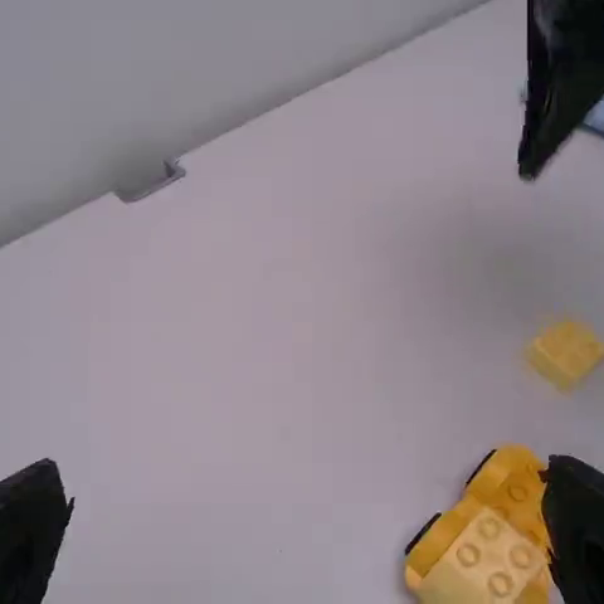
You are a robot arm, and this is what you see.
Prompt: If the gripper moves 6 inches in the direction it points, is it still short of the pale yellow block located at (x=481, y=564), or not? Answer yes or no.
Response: no

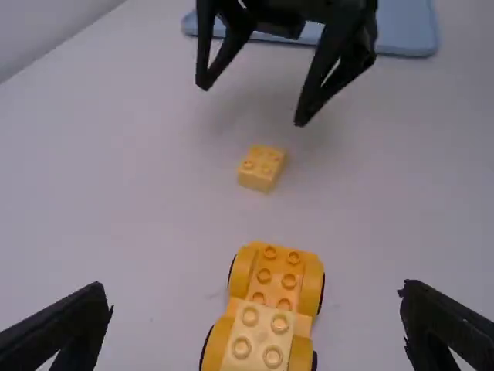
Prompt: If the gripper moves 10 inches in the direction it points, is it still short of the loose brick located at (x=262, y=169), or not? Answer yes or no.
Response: no

